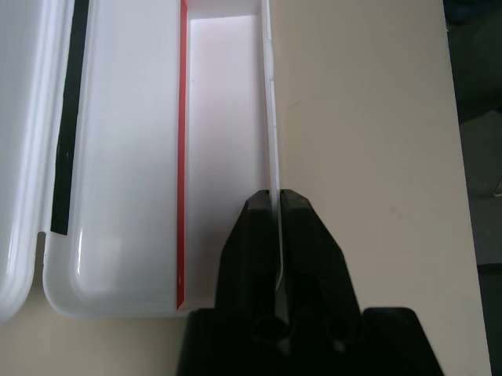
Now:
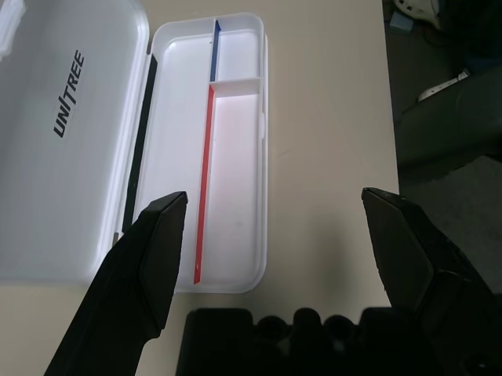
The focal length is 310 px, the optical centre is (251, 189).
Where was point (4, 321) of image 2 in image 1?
out of view
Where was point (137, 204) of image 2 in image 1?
[76, 185]
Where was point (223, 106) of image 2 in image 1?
[201, 33]
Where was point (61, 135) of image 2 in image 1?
out of view
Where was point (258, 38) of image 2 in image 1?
out of view
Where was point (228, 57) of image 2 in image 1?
out of view
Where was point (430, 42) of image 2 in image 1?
out of view
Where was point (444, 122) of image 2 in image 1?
[457, 70]
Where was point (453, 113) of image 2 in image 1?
[469, 59]
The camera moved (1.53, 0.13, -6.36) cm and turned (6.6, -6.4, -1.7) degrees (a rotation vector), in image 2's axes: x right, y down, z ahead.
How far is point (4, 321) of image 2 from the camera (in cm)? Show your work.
Same point in image 1: out of view, so can't triangulate
Depth ≈ 18.1 cm
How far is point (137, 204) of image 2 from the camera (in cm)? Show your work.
Same point in image 1: (76, 185)
Lens distortion: small
Without the rotation = (76, 185) rotated by (-6.6, 6.4, 1.7) degrees = (118, 216)
Shift in x = 118 - 137 = -19 px
Pixels from centre = 118 - 251 = -133 px
Depth = (focal length × move right - pixels from centre × move ahead) / shift = (310 × 1.53 - (-133) × (-6.36)) / (-19) = (474.3 - 845.88) / (-19) = -371.58 / (-19) = 19.6 cm
